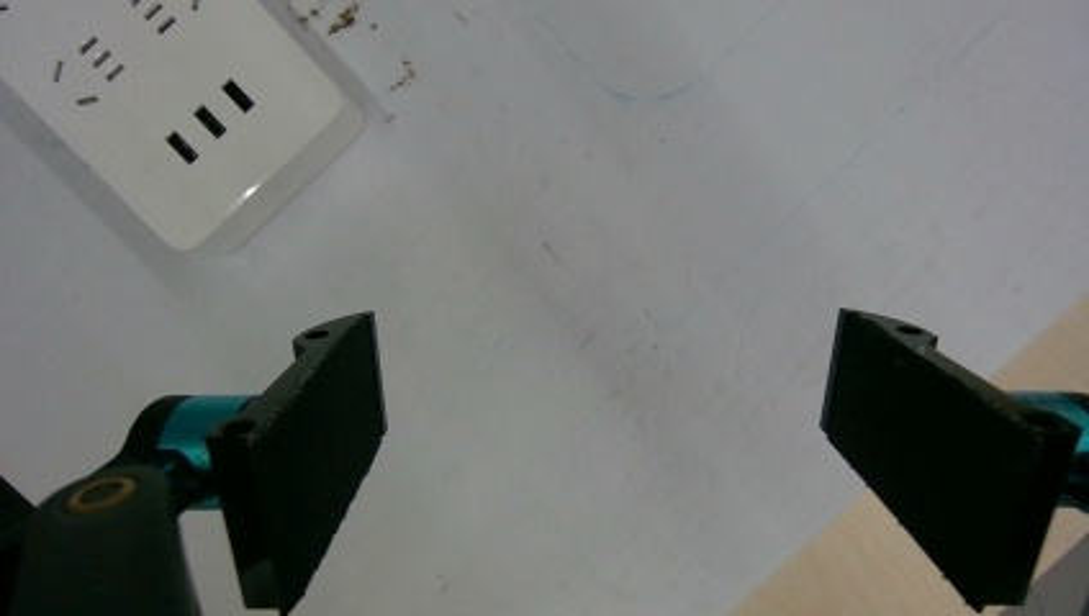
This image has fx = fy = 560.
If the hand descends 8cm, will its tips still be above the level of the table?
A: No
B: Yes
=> B: Yes
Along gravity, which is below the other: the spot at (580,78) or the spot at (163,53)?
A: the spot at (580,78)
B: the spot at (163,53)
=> A: the spot at (580,78)
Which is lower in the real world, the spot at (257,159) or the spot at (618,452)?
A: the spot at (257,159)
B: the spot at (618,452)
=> B: the spot at (618,452)
